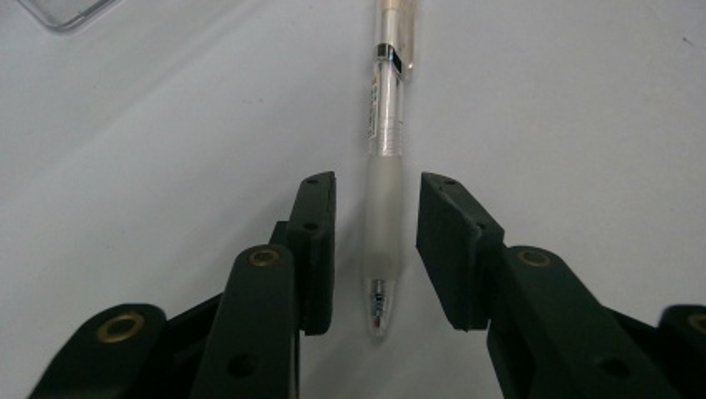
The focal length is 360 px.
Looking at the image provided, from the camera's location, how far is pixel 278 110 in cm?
13.1

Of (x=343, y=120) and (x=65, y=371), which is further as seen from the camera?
(x=343, y=120)

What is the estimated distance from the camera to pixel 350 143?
0.422 ft

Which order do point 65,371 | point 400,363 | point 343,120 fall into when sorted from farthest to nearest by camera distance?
point 343,120 > point 400,363 > point 65,371

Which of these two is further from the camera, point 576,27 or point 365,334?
point 576,27

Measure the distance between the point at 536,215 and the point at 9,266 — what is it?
17.3 centimetres

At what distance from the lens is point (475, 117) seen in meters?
0.133

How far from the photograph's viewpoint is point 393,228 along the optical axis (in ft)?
0.335

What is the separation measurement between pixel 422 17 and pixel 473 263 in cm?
11.0

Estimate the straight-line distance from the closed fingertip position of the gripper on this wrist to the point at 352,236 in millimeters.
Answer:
15

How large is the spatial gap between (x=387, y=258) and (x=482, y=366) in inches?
1.82

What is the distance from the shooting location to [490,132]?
13.2cm

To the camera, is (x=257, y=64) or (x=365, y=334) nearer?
(x=365, y=334)

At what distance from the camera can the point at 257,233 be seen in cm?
11.9

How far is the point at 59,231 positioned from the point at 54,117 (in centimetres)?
4.2

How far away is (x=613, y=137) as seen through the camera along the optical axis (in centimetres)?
13.3

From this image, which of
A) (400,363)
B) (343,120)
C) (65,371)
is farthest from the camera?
(343,120)

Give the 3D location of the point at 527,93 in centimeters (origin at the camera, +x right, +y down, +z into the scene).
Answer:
(6.6, -4.0, 13.6)

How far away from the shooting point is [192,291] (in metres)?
0.114

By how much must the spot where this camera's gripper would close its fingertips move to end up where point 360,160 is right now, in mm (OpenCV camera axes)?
(-7, -16, 16)

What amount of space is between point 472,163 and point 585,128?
47mm

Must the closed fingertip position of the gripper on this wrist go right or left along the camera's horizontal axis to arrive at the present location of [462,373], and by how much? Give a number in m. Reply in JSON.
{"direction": "right", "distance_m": 0.024}

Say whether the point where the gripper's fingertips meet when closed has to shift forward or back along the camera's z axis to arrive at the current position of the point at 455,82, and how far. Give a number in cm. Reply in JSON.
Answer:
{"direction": "forward", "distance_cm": 2.5}

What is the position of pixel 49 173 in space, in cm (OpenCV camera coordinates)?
(-10.3, -0.9, 12.2)

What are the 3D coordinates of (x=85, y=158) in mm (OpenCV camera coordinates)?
(-92, -14, 124)

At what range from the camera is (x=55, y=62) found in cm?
13.3

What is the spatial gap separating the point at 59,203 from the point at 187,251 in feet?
0.154
